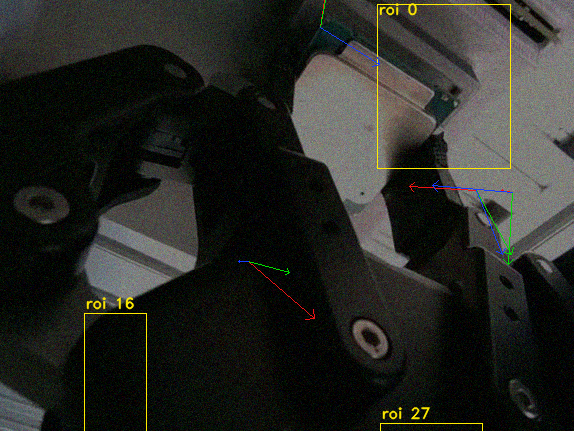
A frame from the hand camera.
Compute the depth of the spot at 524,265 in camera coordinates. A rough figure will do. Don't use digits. Twelve centimetres.
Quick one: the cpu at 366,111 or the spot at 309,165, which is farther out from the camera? The cpu at 366,111.
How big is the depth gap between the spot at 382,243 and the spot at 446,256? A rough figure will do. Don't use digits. Nine centimetres.
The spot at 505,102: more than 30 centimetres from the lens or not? No.
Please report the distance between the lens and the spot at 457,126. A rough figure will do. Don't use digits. Sixteen centimetres.
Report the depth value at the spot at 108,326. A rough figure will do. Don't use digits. Six centimetres.
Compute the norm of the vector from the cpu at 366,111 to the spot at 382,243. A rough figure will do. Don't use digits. Eight centimetres.
